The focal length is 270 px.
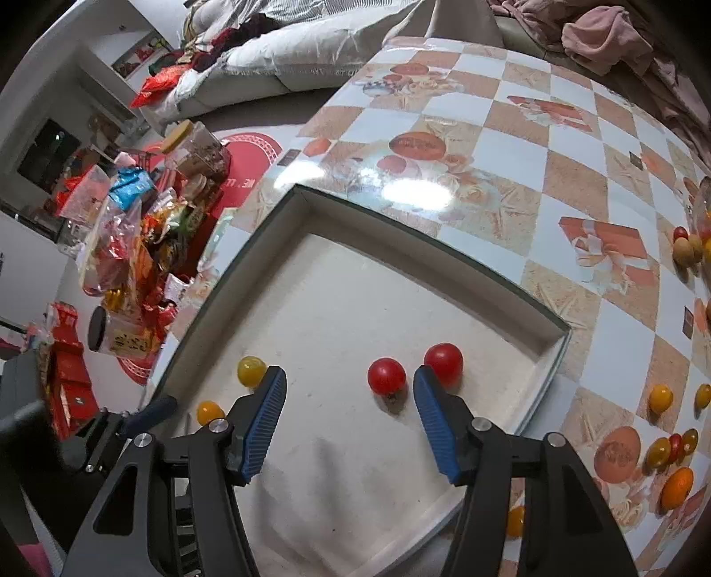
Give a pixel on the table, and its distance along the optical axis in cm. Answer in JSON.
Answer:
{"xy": [512, 145], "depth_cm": 18.2}

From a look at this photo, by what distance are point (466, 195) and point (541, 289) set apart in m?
0.089

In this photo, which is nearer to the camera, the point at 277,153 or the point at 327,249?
the point at 327,249

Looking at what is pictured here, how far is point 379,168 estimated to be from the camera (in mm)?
215

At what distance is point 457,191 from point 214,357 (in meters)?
0.237

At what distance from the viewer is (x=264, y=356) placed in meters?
0.191

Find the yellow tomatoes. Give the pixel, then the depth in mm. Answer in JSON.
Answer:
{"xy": [208, 412], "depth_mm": 173}

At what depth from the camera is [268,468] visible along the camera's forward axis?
0.531ft

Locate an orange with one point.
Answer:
(676, 481)

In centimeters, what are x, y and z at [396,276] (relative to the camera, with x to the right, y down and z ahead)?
(3.2, -1.7, 18.0)

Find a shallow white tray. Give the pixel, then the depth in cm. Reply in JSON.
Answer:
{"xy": [338, 288], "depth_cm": 19.1}

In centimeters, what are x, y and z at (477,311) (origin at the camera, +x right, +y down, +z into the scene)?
(7.9, 0.5, 15.6)

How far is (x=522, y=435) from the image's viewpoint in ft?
0.415

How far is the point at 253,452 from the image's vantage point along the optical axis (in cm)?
7.4

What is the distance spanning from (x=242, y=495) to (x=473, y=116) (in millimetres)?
394

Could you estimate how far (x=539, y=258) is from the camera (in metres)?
0.153

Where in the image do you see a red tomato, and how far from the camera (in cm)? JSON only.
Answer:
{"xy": [386, 376], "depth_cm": 14.3}

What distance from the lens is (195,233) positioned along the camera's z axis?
18.94 inches

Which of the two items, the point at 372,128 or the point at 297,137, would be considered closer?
the point at 372,128

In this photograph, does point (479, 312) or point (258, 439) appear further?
point (479, 312)

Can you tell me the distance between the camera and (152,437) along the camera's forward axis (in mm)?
63

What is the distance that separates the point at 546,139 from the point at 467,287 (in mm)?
186
